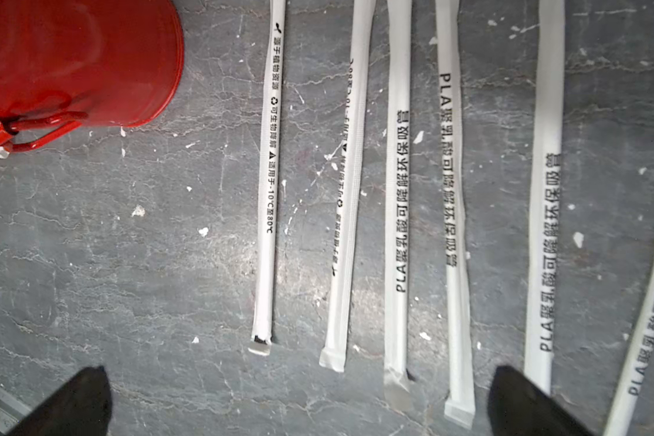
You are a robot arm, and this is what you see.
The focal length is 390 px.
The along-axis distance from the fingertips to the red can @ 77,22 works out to 0.117 m.
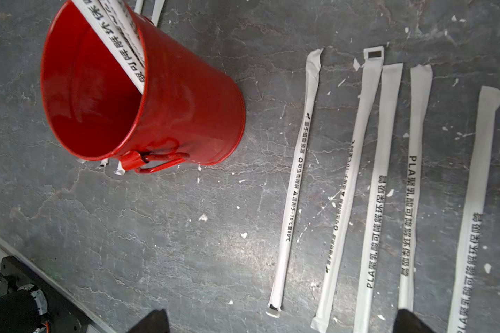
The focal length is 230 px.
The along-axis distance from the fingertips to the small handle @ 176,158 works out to 0.104 m.
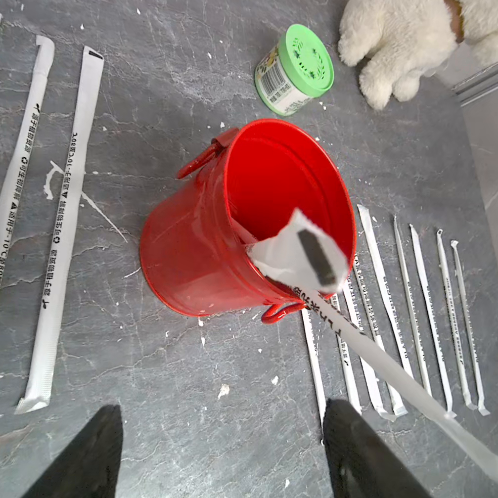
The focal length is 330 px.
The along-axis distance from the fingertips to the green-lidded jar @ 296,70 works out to 0.279 m.
